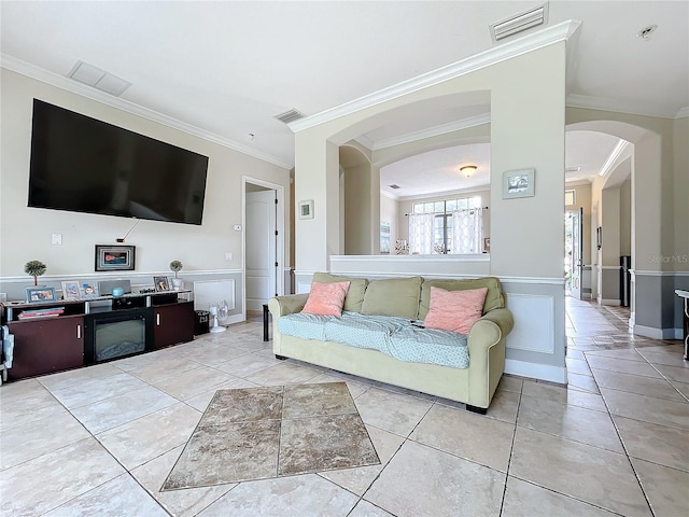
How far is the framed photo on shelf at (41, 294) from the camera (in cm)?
278.3
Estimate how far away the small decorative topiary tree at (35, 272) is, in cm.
277.9
